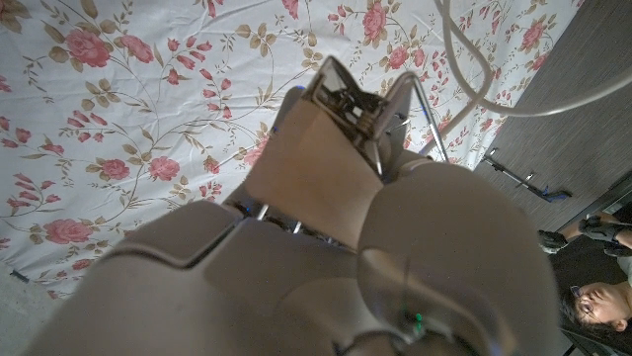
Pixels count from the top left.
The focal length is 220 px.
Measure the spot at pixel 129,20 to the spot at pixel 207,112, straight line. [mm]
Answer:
165 mm
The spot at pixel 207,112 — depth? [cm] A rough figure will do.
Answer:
46 cm
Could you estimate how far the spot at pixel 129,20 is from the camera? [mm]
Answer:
340 mm
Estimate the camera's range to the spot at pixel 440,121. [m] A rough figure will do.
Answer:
0.73 m
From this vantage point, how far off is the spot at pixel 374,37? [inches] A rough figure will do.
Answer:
19 in
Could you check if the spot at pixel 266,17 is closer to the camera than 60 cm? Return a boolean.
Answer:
True
